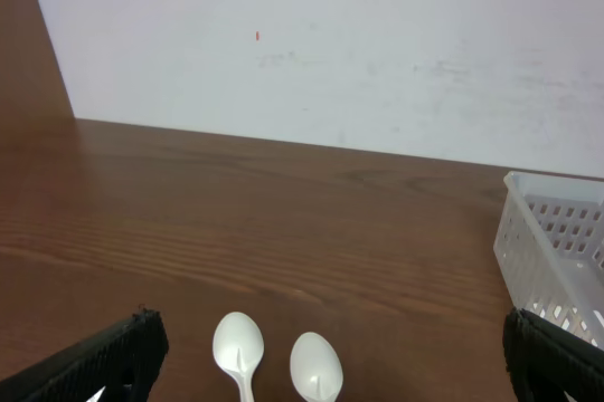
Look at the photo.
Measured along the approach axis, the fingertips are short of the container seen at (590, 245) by 26.4 centimeters.
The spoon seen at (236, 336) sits 21.8 centimeters from the gripper's fingertips.
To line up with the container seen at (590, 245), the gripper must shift right.
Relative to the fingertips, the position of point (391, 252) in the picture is higher.
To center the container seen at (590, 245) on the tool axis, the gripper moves 28.5 centimeters right and 14.4 centimeters down.
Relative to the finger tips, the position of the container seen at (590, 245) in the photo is higher.
